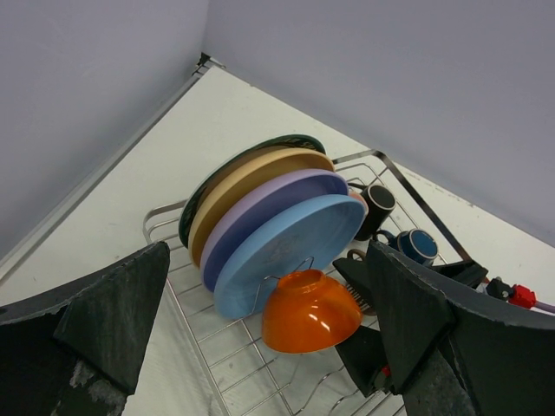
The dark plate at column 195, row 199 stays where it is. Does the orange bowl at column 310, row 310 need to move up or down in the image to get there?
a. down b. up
b

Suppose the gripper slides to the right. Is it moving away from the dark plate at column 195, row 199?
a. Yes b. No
a

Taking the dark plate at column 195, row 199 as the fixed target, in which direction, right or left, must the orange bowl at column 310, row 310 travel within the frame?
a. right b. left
b

